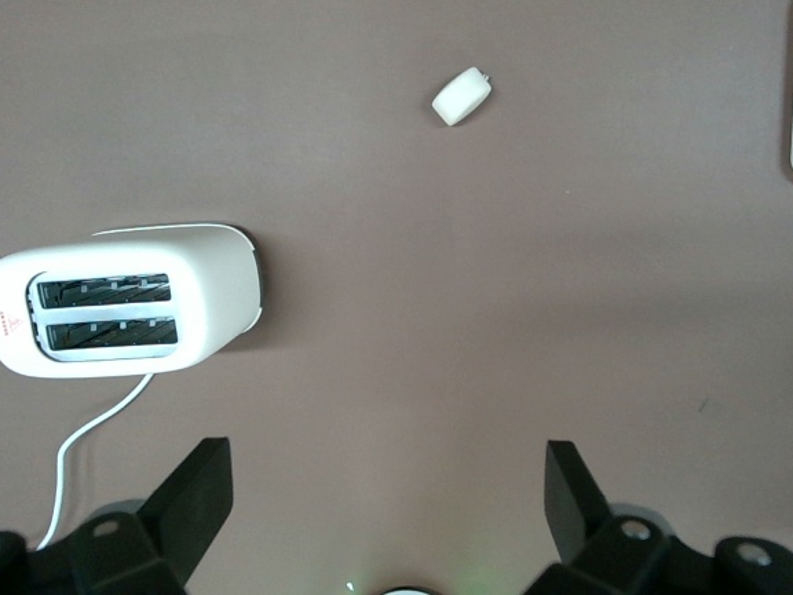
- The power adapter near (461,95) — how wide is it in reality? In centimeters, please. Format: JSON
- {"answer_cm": 4.0}
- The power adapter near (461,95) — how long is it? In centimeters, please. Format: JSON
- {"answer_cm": 6.4}
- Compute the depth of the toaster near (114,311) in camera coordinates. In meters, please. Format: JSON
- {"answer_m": 0.531}
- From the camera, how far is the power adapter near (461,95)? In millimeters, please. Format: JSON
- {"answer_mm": 571}
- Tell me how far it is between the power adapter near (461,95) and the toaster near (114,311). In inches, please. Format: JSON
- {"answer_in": 16.6}
